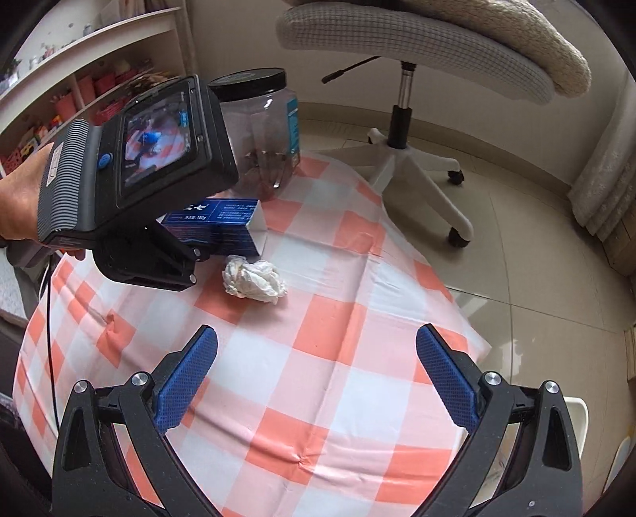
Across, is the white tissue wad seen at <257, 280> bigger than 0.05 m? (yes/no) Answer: No.
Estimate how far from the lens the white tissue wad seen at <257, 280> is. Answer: Close to 19.7 cm.
